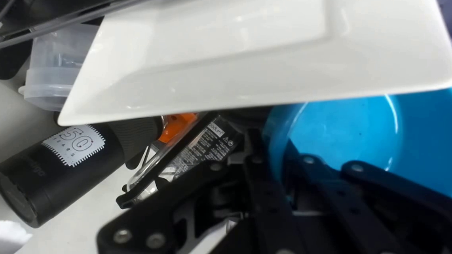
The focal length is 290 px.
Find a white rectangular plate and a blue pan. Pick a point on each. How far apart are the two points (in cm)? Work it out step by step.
White rectangular plate: pixel (240, 60), depth ~ 14.4 cm
Blue pan: pixel (343, 131), depth ~ 18.8 cm
Difference across the image ~ 8.0 cm
Depth difference = 18.8 - 14.4 = 4.4 cm
Distance = sqrt(difference across the image**2 + depth difference**2) = sqrt(8.0**2 + 4.4**2) = 9.1 cm
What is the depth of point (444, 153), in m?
0.170
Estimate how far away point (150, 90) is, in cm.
15.3
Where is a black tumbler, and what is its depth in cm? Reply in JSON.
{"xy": [77, 162], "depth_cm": 30.6}
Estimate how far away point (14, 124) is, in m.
0.326
